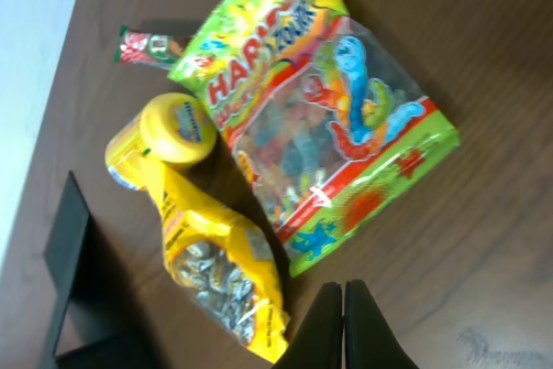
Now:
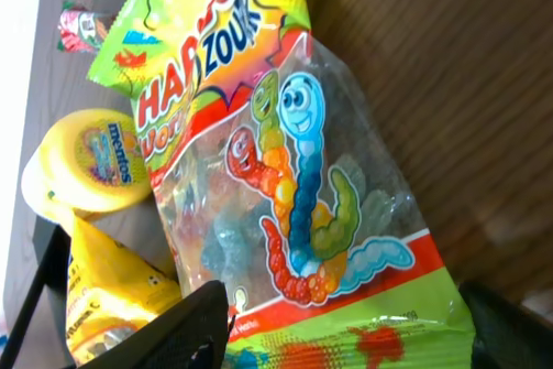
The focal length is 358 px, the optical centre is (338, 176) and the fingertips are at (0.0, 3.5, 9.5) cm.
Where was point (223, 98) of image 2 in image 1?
[292, 64]
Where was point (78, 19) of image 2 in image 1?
[148, 39]
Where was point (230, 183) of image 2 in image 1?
[302, 111]
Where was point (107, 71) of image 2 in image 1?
[182, 71]
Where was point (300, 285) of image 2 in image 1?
[361, 149]
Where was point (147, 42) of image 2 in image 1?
[217, 47]
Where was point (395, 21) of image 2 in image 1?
[390, 6]
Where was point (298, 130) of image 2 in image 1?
[349, 67]
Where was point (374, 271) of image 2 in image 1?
[405, 122]
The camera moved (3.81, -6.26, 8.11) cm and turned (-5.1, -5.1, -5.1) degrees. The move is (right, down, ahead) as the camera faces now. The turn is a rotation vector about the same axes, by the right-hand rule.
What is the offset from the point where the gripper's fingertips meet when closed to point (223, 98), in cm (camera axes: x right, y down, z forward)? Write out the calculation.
In image 1: (292, 64)
Lens distortion: small
Corrected for the turn = (292, 64) rotated by (5.1, 5.1, 5.1) degrees = (335, 26)
Disparity in x = 335 - 223 = 112 px
Pixels from centre = 335 - 338 = -3 px
Depth = (focal length * move right - pixels from centre * move ahead) / disparity = (358 * 3.81 - (-3) * 8.11) / 112 = (1363.98 - (-24.33)) / 112 = 1388.31 / 112 = 12.4 cm
Right of the camera = (x - centre x) * depth / focal length = (223 - 338) * 12.4 / 358 = -4.0 cm
Down from the camera = (y - centre y) * depth / focal length = (98 - 176) * 12.4 / 358 = -2.7 cm
From the fingertips = (right, down, depth) - fingertips = (-4.0, -2.7, 12.4) - (0.0, 3.5, 9.5) = (-4.0, -6.2, 2.9) cm
Is that point where the fingertips would close? no
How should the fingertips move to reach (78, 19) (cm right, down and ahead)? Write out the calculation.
In image 1: (148, 39)
Lens distortion: small
Corrected for the turn = (148, 39) rotated by (5.1, 5.1, 5.1) degrees = (194, -8)
Disparity in x = 194 - 78 = 116 px
Pixels from centre = 194 - 338 = -144 px
Depth = (focal length * move right - pixels from centre * move ahead) / disparity = (358 * 3.81 - (-144) * 8.11) / 116 = (1363.98 - (-1167.84)) / 116 = 2531.82 / 116 = 21.8 cm
Right of the camera ≈ -16.1 cm
Down from the camera ≈ -9.7 cm
From the fingertips = (right, down, depth) - fingertips = (-16.1, -9.7, 21.8) - (0.0, 3.5, 9.5) = (-16.1, -13.2, 12.3) cm
Is that point where the fingertips would close? no
